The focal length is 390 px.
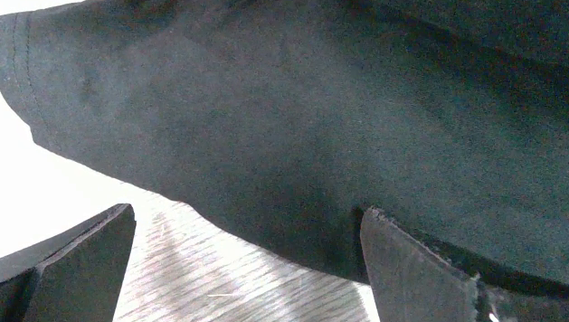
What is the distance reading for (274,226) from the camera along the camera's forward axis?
165 mm

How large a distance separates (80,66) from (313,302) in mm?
146

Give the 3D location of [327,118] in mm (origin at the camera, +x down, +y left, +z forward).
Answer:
(-17, -17, 159)

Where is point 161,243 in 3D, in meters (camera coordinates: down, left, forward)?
(0.038, 0.056, 0.174)

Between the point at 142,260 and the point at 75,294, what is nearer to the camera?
the point at 75,294

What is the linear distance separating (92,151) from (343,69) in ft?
0.378

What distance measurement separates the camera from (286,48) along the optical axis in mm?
166

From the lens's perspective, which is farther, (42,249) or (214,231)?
(214,231)

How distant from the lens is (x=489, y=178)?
0.507 ft

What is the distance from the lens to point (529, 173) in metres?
0.153

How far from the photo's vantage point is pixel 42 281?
0.263 ft

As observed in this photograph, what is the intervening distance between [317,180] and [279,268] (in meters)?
0.044

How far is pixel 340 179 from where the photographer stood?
15.9cm

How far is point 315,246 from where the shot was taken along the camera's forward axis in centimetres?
16.5

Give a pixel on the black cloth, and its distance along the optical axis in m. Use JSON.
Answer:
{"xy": [380, 126], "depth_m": 0.157}

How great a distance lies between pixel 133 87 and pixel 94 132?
26mm

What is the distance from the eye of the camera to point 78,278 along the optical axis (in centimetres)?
9.8

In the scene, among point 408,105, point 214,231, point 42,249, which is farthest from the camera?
point 214,231
